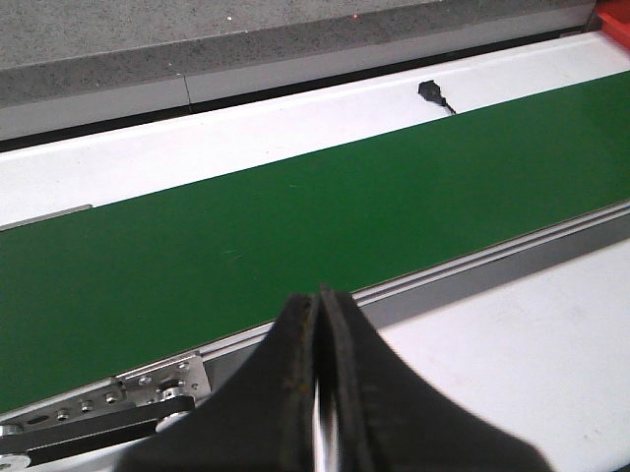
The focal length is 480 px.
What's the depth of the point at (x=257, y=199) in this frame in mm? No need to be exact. 402
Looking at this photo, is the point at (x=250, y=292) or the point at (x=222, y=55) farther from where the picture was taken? point at (x=222, y=55)
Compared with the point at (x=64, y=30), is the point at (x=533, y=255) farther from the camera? No.
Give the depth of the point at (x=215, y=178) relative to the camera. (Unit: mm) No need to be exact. 416
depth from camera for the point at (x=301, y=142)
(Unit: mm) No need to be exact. 553
